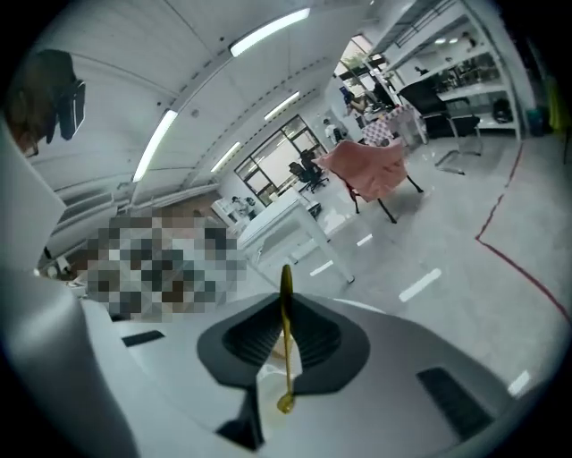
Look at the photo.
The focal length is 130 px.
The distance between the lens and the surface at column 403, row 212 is 101 centimeters.
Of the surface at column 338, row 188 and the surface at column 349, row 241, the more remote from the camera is the surface at column 338, row 188.
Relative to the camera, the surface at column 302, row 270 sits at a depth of 148 centimeters.
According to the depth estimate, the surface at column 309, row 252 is 166 centimeters from the camera.
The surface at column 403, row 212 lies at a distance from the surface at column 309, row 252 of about 113 centimeters.
